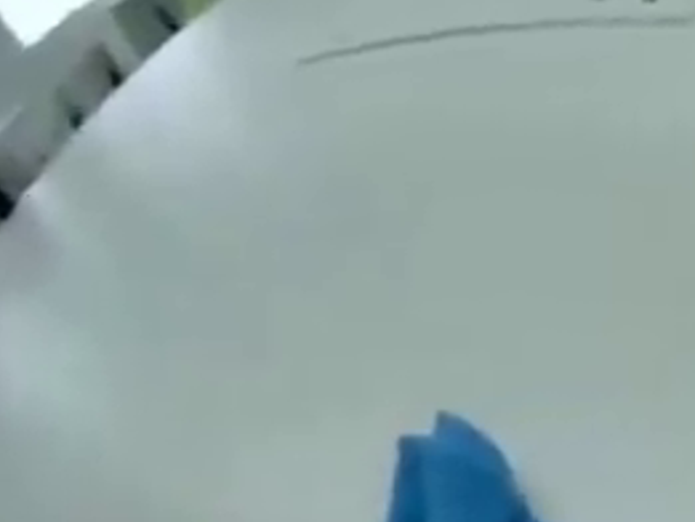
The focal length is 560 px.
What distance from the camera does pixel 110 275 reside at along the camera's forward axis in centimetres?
34.4

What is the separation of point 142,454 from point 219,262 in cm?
10.4

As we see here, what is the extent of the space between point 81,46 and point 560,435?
17.459 feet

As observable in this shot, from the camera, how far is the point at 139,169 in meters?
0.451

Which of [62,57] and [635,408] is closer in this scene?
[635,408]

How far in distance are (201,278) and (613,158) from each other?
0.659ft

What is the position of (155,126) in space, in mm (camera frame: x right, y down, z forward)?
(-186, -135, 513)

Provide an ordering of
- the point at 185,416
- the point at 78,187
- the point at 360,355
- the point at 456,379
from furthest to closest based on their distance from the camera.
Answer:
1. the point at 78,187
2. the point at 185,416
3. the point at 360,355
4. the point at 456,379

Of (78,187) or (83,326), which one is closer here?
(83,326)

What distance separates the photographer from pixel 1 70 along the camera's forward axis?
398.8 centimetres

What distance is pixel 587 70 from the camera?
0.841 ft

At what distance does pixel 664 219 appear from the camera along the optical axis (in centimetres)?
17.3

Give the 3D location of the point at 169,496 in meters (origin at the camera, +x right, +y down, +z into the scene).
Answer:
(-0.072, 0.087, 0.196)

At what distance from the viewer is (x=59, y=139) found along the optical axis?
438.0 cm

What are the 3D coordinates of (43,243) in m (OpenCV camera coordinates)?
(-0.285, -0.030, 0.476)

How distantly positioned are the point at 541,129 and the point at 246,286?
0.493 ft

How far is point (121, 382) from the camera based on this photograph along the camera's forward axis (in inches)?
10.27

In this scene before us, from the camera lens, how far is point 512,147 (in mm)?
236

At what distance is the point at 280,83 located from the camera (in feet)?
1.379

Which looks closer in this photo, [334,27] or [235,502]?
[235,502]

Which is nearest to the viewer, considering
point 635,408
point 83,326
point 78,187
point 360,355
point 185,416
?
point 635,408

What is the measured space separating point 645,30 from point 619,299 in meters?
0.193

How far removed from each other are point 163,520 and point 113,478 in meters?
0.045
